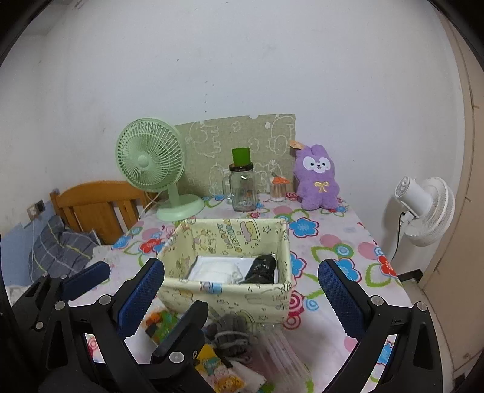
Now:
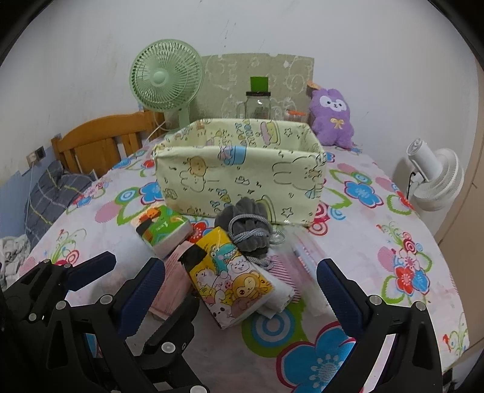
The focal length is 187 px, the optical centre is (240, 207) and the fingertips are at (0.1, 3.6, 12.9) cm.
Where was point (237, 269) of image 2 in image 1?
[220, 373]
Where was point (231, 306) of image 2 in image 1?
out of view
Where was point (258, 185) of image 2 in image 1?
[236, 304]
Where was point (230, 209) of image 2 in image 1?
[214, 325]
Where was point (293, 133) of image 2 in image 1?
[271, 229]
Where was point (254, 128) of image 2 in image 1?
[235, 228]
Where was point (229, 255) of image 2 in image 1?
[214, 364]
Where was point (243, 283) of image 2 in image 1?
[225, 382]
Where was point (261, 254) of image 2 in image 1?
[241, 354]
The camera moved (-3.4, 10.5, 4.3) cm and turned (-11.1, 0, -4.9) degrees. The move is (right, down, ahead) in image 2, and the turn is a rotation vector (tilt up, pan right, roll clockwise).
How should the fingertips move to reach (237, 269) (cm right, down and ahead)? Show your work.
In image 1: (220, 373)
Lens distortion: too large to triangulate
Estimated depth ≈ 13.3 cm
Right of the camera ≈ -0.3 cm
Down from the camera ≈ 4.6 cm
Offset = (right, down, depth) − fingertips = (-0.3, 4.6, 13.3) − (0.1, 3.6, 12.9) = (-0.4, 1.0, 0.4) cm
Between the fingers? maybe
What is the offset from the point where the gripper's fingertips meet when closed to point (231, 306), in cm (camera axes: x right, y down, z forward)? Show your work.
In image 1: out of view, so can't triangulate
Estimated depth ≈ 12.1 cm
Right of the camera ≈ -0.7 cm
Down from the camera ≈ 7.2 cm
Offset = (right, down, depth) − fingertips = (-0.7, 7.2, 12.1) − (0.1, 3.6, 12.9) = (-0.8, 3.6, -0.8) cm
Between the fingers? no
